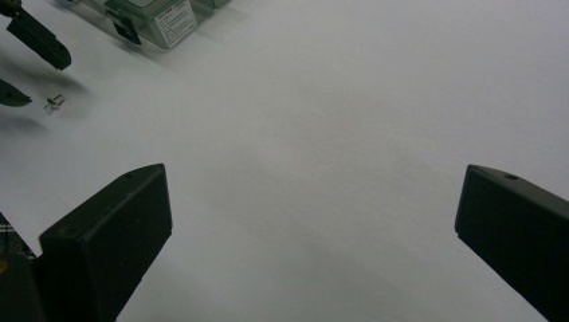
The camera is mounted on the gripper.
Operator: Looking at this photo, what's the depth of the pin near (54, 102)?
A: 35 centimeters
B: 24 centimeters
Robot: B
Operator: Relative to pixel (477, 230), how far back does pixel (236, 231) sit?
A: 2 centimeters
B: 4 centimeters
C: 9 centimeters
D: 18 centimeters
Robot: C
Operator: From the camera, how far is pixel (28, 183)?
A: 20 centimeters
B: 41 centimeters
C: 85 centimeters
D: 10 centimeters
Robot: A
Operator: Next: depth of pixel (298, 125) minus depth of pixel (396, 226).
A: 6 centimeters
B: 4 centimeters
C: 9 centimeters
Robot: B
